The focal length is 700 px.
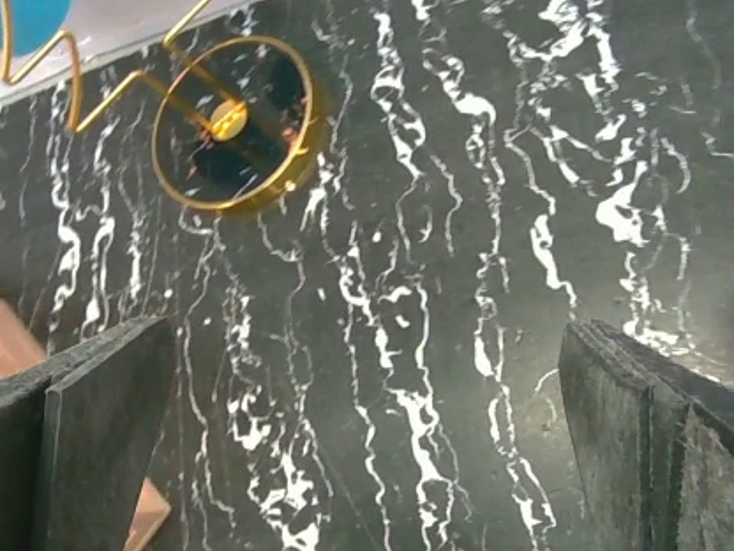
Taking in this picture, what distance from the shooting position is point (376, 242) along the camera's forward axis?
51.7cm

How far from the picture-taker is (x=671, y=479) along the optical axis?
94 millimetres

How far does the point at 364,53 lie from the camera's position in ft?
1.851

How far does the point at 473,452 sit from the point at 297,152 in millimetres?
262

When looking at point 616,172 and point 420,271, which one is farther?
point 420,271

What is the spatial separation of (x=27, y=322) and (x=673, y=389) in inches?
25.41

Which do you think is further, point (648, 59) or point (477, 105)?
point (477, 105)

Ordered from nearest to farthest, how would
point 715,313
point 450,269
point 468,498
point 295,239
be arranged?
point 715,313
point 468,498
point 450,269
point 295,239

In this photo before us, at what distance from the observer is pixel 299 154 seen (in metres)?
0.547

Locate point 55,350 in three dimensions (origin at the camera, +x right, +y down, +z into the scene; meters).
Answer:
(-0.271, 0.065, 0.617)

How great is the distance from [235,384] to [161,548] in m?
0.131

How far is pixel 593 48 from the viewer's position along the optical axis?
0.485 meters

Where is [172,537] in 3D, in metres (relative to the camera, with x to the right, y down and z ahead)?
(-0.144, 0.194, 0.524)

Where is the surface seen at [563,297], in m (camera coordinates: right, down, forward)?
(0.130, 0.014, 0.451)

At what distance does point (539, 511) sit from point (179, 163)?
0.392m

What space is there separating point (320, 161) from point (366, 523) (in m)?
0.273

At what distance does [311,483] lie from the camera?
49.0cm

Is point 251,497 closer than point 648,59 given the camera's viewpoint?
No

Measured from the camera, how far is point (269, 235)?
1.827ft

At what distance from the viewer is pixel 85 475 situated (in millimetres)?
112

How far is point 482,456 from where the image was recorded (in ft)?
1.467

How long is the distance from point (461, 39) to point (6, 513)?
1.656ft

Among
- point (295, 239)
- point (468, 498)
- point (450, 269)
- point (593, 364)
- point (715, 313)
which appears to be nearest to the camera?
point (593, 364)
